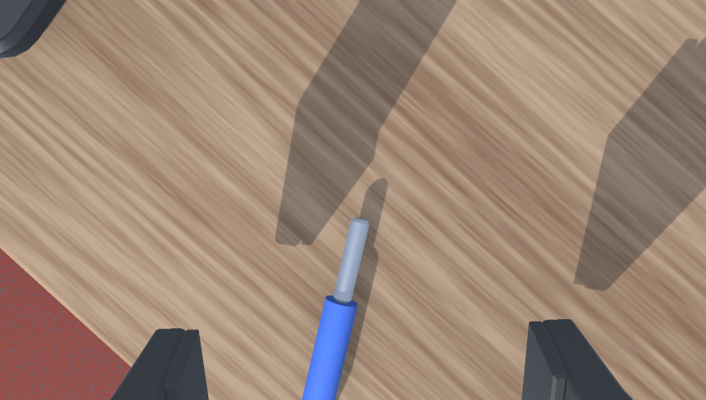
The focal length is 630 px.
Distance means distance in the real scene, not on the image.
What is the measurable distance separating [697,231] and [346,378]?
80 millimetres

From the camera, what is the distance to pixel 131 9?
0.451 ft

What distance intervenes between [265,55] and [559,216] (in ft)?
0.233

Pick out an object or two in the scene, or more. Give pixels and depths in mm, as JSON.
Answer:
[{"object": "plug", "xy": [336, 321], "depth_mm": 131}]

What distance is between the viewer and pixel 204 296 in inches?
5.55

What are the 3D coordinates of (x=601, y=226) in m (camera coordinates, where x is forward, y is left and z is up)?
(0.131, -0.052, -0.005)

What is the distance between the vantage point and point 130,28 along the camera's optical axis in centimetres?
13.8

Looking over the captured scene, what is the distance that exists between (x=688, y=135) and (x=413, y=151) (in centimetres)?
5.5

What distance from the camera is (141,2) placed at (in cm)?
13.7

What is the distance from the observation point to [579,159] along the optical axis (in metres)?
0.130

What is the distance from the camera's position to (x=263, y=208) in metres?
0.138

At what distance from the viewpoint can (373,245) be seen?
0.447ft

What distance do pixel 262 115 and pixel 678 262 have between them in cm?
9.2

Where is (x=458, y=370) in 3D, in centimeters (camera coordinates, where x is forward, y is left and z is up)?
(13.7, -2.3, -3.7)

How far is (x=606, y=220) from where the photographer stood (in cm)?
13.1
